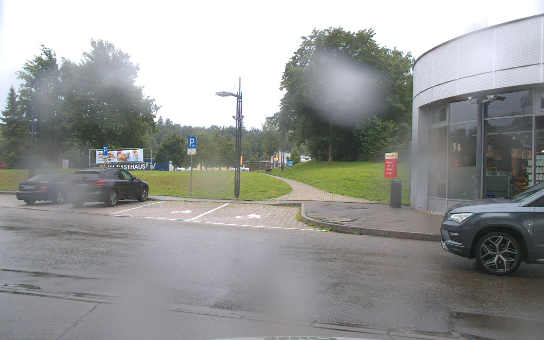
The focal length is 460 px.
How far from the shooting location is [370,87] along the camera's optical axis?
4080 cm

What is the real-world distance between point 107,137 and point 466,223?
54967 millimetres

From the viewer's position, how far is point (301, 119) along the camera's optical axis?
51283mm

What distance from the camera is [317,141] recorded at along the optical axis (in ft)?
165

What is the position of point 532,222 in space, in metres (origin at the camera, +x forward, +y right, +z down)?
(6.81, 3.81, 0.78)

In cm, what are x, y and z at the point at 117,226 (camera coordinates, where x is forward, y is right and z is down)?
(1260, -438, 157)

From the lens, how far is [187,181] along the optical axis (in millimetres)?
29581

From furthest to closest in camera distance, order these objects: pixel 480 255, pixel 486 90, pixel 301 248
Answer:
pixel 486 90, pixel 301 248, pixel 480 255

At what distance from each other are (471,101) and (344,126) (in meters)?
35.8

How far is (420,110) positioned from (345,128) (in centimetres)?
3008

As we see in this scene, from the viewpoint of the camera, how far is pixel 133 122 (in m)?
51.6

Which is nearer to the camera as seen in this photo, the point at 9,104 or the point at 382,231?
the point at 382,231

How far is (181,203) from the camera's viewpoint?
21042 millimetres

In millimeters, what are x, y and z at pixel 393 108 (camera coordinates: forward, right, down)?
(42695, 10973, -5192)

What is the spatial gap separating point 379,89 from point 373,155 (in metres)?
6.21

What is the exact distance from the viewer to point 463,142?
21881 mm

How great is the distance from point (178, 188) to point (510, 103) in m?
19.4

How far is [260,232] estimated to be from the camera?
11.5 metres

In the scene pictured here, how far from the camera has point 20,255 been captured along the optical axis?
8.17m

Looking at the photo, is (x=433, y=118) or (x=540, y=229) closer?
(x=540, y=229)

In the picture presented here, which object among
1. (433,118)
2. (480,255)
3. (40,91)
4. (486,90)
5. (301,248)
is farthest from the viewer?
(40,91)

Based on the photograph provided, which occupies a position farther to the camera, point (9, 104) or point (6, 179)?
point (9, 104)

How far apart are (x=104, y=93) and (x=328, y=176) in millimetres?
31875
